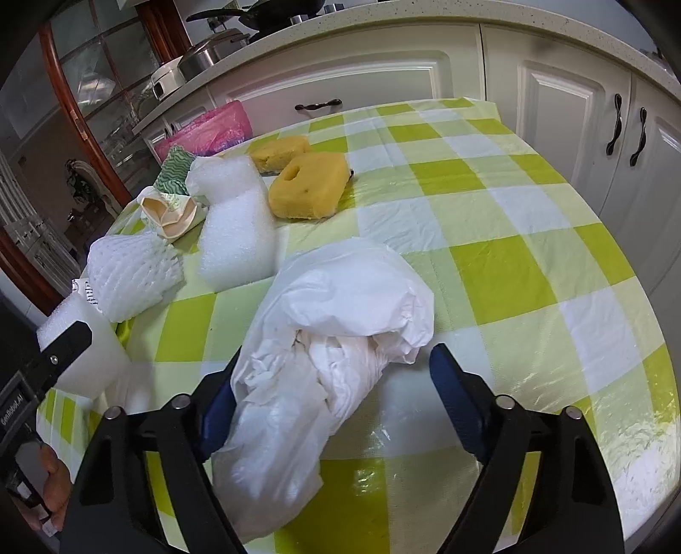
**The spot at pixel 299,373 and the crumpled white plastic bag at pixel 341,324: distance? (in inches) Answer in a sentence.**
The spot at pixel 299,373 and the crumpled white plastic bag at pixel 341,324 sit about 0.9 in from each other.

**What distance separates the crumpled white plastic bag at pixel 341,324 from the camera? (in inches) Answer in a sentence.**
The crumpled white plastic bag at pixel 341,324 is at a depth of 3.4 in.

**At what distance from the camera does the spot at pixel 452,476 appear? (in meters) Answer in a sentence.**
The distance from the camera to the spot at pixel 452,476 is 0.084 m.

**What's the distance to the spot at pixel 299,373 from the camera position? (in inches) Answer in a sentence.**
The camera is separated from the spot at pixel 299,373 by 3.3 in.

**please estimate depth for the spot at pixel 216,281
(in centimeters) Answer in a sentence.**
The spot at pixel 216,281 has a depth from the camera of 17.8 cm.

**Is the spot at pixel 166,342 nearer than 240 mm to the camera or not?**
Yes.

